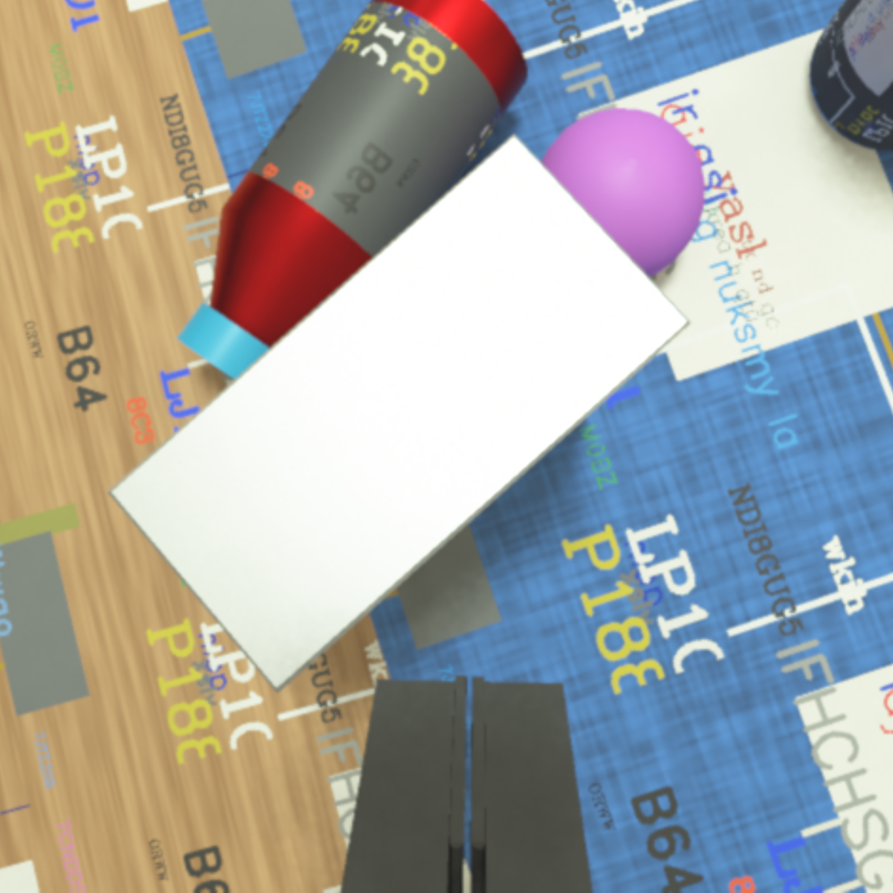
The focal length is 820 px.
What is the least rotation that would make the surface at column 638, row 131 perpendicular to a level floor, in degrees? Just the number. 64
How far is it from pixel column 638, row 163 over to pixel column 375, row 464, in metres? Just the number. 0.138
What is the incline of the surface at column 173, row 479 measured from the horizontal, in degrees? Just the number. 0
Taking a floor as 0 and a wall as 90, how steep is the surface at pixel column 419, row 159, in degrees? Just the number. 47
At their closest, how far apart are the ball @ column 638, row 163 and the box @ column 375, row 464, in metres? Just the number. 0.022
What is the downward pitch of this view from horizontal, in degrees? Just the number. 85
